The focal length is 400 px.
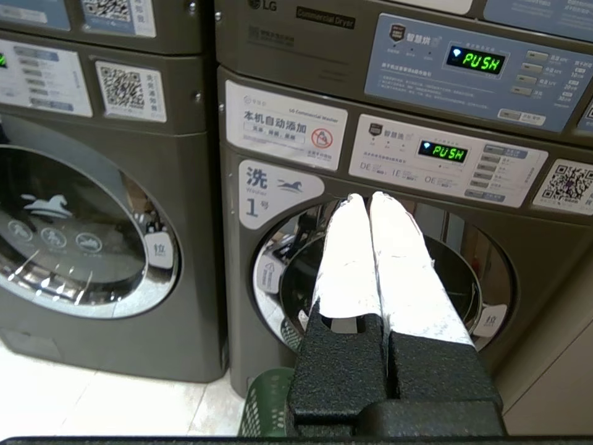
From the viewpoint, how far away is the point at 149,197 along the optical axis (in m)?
0.804

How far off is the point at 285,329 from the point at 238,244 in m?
0.249

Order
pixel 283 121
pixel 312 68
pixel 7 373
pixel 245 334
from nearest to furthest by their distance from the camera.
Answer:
pixel 312 68 < pixel 283 121 < pixel 245 334 < pixel 7 373

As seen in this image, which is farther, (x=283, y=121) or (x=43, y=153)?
(x=43, y=153)

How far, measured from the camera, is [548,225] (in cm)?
64.1

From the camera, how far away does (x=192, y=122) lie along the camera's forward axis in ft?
2.301

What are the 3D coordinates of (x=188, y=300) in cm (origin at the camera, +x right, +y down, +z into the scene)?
(-25.7, 18.8, 100.0)

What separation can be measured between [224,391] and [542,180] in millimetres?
1067

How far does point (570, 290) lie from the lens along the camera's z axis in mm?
776

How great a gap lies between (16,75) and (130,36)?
0.208 m

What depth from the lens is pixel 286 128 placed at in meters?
0.623

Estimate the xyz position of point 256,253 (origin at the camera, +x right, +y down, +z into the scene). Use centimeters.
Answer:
(-7.9, 6.2, 82.1)

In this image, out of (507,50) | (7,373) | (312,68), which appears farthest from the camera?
(7,373)

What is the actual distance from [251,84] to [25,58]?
348 mm

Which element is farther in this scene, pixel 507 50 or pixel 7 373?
pixel 7 373

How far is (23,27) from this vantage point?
616 millimetres

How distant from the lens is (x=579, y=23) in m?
0.445

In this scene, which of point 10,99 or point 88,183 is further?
point 88,183

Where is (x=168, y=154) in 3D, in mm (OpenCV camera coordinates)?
(-224, -120, 734)

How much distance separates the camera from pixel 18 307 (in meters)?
1.098

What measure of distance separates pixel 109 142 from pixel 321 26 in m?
0.430

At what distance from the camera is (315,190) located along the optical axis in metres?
0.680

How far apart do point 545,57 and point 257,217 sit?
0.515m
